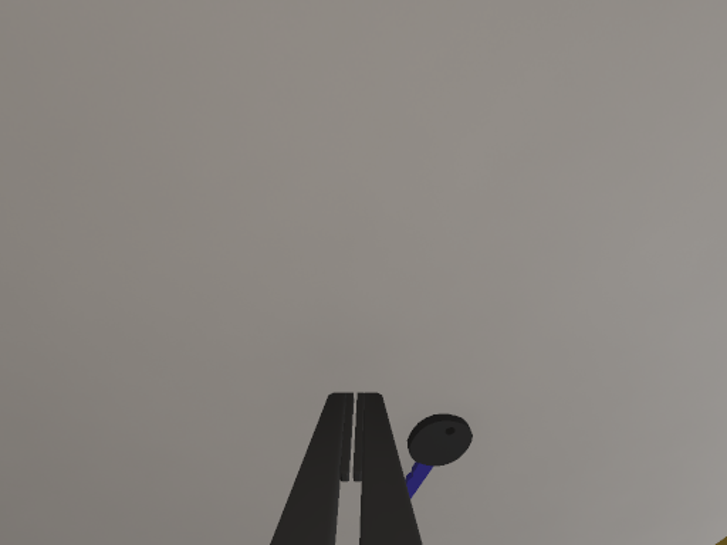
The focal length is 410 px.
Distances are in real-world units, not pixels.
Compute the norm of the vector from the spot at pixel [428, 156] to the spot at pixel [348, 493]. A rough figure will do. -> 5 inches
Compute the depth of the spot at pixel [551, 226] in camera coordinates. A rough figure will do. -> 5 inches
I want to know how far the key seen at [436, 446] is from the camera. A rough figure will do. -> 6 inches
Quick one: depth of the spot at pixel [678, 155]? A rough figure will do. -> 5 inches
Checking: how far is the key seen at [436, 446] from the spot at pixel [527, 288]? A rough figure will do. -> 3 inches
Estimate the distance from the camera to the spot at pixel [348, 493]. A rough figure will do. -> 7 inches
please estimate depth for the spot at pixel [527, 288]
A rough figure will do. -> 5 inches
